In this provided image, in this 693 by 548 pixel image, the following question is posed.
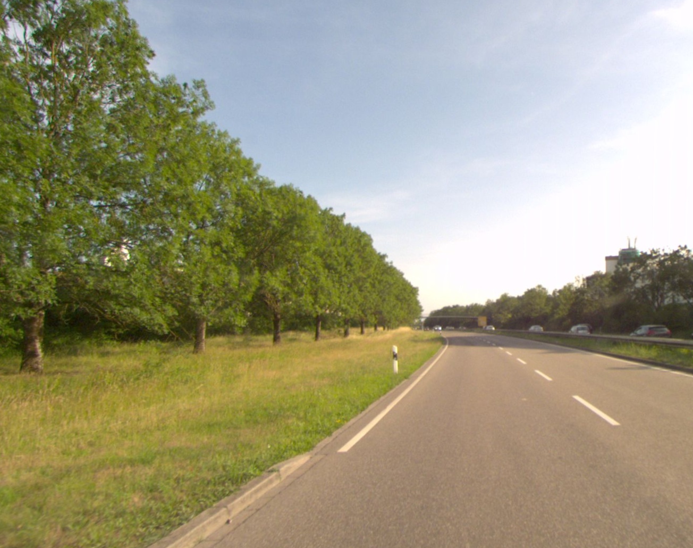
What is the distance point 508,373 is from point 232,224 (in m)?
15.0

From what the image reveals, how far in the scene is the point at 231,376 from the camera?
1609 cm

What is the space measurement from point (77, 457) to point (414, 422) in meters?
4.73

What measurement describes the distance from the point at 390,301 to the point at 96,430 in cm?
4653

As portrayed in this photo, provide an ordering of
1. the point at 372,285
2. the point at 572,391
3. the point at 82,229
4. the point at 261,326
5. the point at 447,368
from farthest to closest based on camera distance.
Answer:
1. the point at 261,326
2. the point at 372,285
3. the point at 447,368
4. the point at 82,229
5. the point at 572,391

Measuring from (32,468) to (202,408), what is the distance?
14.6 feet

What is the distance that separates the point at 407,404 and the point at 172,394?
579 centimetres

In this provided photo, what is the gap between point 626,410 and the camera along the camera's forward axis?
7745 mm

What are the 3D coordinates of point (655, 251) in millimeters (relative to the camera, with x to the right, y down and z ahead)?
(35610, -2994, 49379)

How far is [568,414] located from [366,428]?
3620mm

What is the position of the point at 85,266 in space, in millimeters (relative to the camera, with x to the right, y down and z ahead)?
(-7952, -68, 18895)

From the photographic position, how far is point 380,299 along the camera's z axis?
53.8m

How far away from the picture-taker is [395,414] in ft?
30.2

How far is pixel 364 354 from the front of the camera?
30.3 metres

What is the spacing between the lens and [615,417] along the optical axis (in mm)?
7221

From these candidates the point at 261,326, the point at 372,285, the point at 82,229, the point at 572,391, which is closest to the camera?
the point at 572,391

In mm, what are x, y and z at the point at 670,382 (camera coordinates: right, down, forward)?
(8445, 2792, 10782)

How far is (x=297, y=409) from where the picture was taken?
380 inches

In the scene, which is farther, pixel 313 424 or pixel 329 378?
pixel 329 378

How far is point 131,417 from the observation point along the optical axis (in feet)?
35.7

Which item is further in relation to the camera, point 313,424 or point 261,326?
point 261,326

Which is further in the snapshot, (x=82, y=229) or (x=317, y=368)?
(x=317, y=368)

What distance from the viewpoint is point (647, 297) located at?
5347 centimetres
